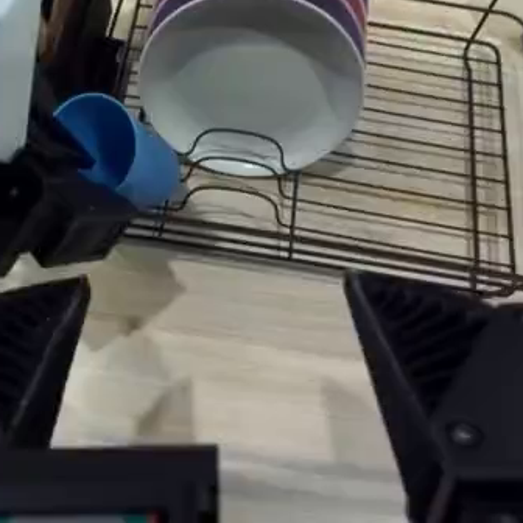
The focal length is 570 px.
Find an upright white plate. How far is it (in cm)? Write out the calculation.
Pixel: (248, 70)
Opposite edges: (140, 82), (363, 82)
Apparent span = 363 - 140 = 223 px
Physical span ~ 16.9 cm
Depth = focal length * physical span / apparent span = 570 * 16.9 / 223 = 43.2 cm
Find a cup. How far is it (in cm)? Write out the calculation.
Pixel: (119, 147)
Opposite edges: (60, 105), (171, 196)
Apparent span = sqrt((171 - 60)**2 + (196 - 105)**2) = 144 px
Physical span ~ 10.4 cm
Depth = focal length * physical span / apparent span = 570 * 10.4 / 144 = 41.2 cm
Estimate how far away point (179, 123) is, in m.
0.48
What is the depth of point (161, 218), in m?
0.49
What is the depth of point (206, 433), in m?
0.43
